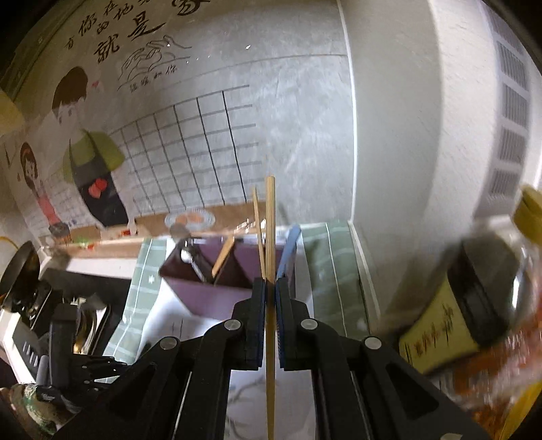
(1) Range to point (413,335) (centimeters)? Tell me briefly.
Solution: About 15.9 centimetres.
(2) distance from camera to point (95,204) (centimeters)? Tell me briefly.
Solution: The depth is 38.0 centimetres.
(3) For my depth test, please say which of point (216,97) and point (154,325) is the farther object. Tell me briefly.
Solution: Point (154,325) sits farther back.
(4) How far does point (132,183) lie from the point of view of this shot (centimeters)? Tell me briefly.
Solution: Close to 34.3 centimetres.
(5) What is the distance between the camera and point (337,179) (centimeters)? Tell me briefly.
Solution: I'd estimate 32.0 centimetres.
(6) How far would I have to move to get from point (337,179) to point (154,325) in a straight line (centimeters)? Tell me briefly.
Solution: About 40.7 centimetres.
